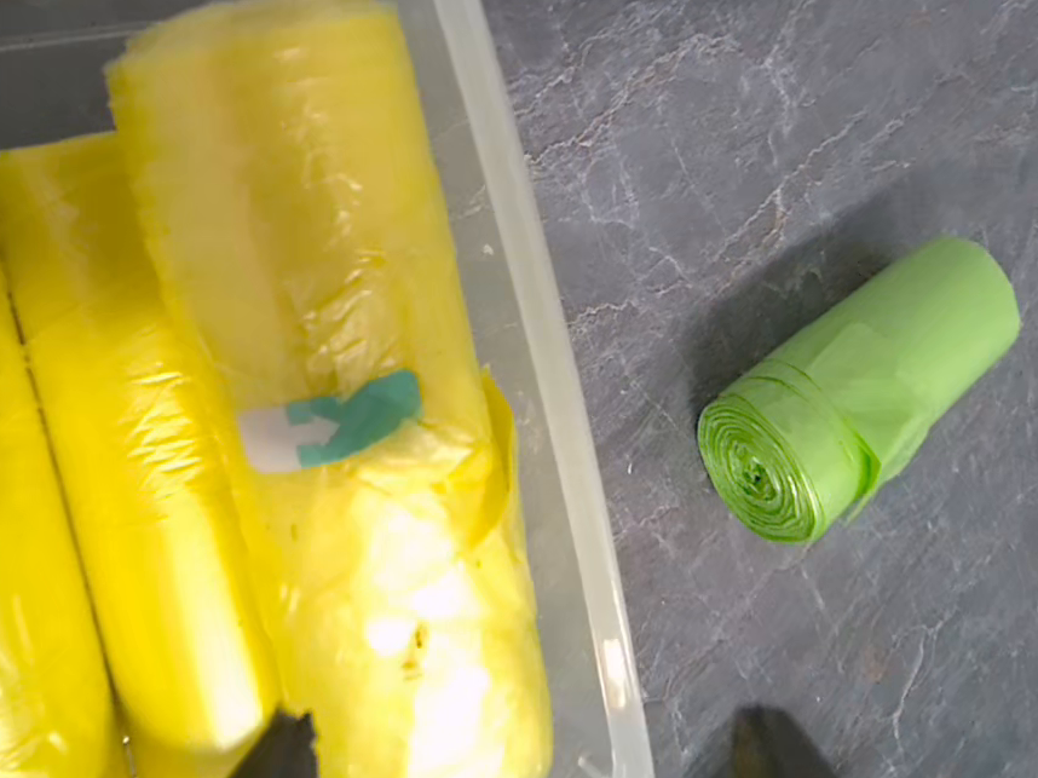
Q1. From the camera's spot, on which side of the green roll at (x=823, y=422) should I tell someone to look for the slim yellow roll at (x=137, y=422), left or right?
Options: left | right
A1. left

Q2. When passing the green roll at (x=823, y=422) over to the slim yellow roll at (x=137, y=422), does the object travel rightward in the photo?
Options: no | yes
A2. no

